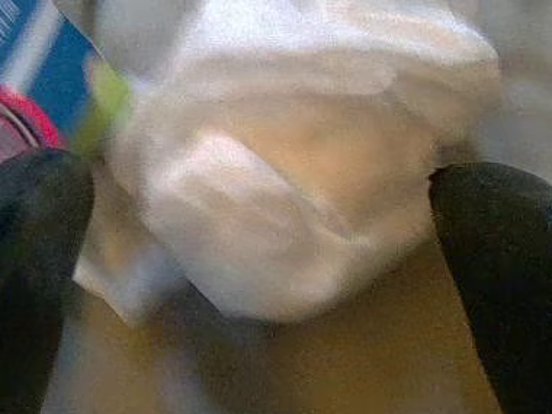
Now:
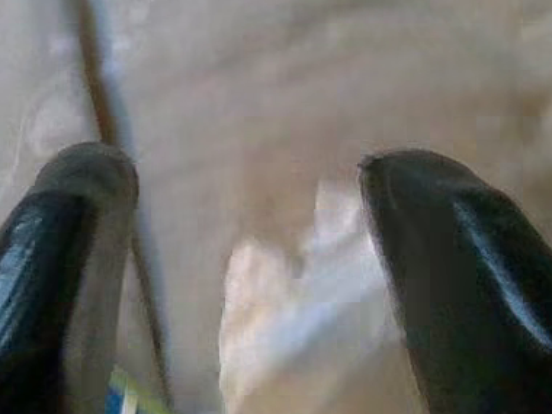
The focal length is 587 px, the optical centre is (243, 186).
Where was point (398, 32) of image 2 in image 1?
out of view
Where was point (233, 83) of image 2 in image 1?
out of view
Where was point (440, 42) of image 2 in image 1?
out of view
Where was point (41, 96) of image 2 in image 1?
out of view
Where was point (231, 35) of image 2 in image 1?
out of view
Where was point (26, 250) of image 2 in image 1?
on the gripper
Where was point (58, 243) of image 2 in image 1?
on the gripper
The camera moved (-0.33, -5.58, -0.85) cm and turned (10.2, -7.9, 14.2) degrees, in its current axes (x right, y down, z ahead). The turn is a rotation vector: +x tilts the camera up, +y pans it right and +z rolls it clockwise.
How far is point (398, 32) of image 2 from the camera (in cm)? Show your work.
Same point in image 1: out of view, so can't triangulate
Depth ~ 20.6 cm
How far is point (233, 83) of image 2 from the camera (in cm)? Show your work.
Same point in image 1: out of view, so can't triangulate
Depth ~ 20.7 cm
